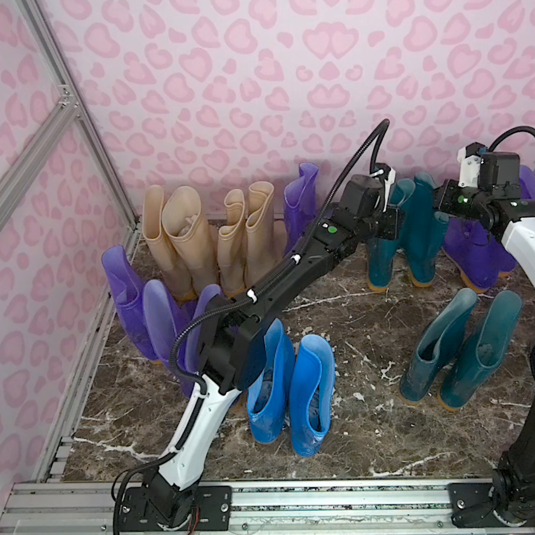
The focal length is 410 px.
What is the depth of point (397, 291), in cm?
106.3
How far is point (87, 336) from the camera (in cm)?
103.9
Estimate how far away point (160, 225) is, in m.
0.851
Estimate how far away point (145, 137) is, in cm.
106.9
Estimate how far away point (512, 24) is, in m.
0.864
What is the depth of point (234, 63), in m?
0.930
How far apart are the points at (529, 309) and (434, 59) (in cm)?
65.2
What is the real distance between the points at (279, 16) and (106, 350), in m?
0.846
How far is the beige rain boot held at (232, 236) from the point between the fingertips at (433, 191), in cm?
45.4
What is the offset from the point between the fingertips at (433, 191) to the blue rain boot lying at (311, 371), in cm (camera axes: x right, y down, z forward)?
-27.7, 32.8, -25.7
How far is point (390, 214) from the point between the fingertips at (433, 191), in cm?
18.2
